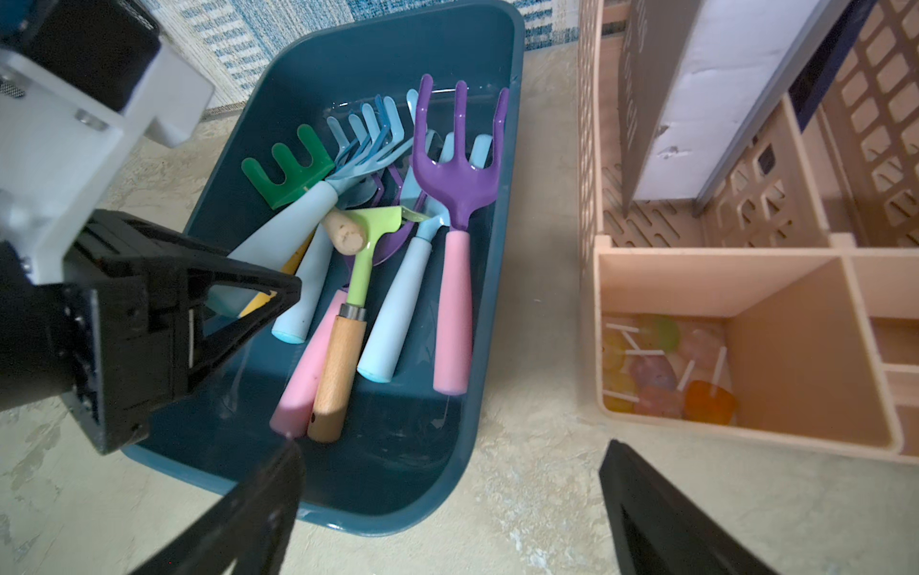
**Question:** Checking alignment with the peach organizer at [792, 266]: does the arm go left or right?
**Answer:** Right

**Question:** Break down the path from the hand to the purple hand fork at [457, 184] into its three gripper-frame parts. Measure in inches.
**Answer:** 0.0 inches to the right; 1.6 inches up; 7.7 inches forward

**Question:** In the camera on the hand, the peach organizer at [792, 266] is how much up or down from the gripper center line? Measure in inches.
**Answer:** 1.5 inches up

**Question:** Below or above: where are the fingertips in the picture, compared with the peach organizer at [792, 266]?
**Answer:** Below

